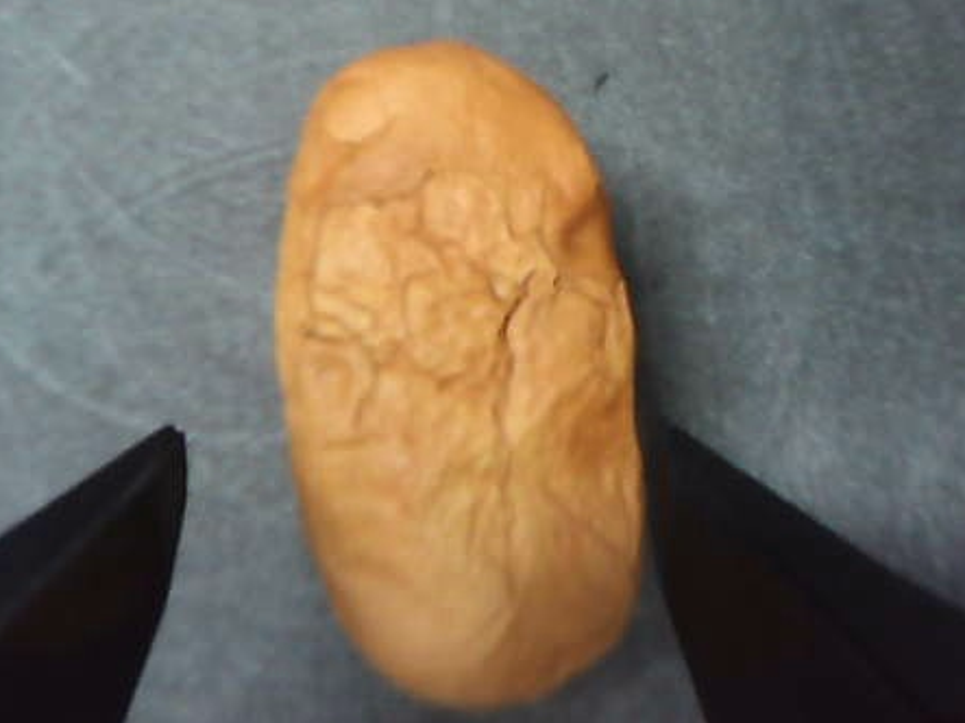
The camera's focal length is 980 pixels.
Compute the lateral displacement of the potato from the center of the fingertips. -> Just about 0.2 in to the right.
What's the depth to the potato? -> That's 4.8 in.
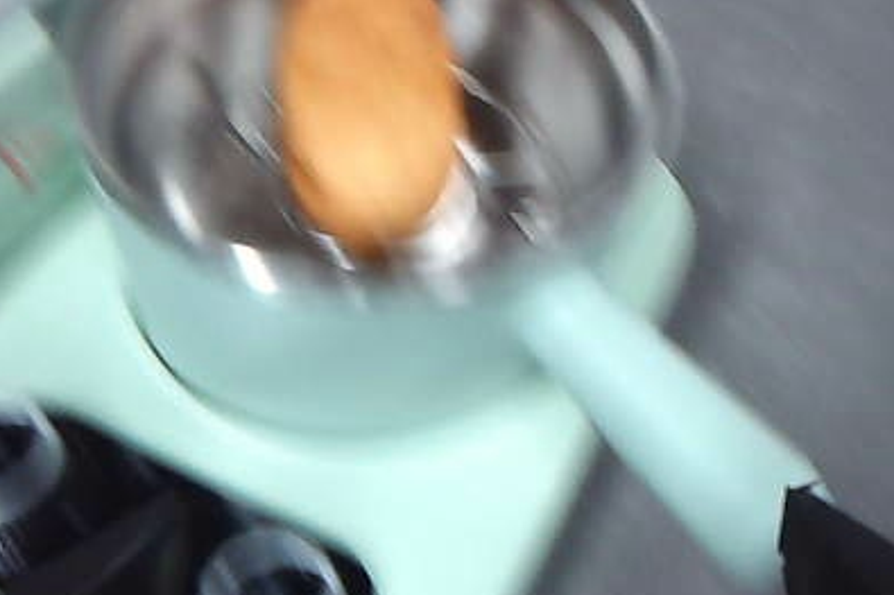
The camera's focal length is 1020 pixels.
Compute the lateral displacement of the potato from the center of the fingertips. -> Just about 1.1 in to the left.
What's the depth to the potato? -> That's 10.4 in.
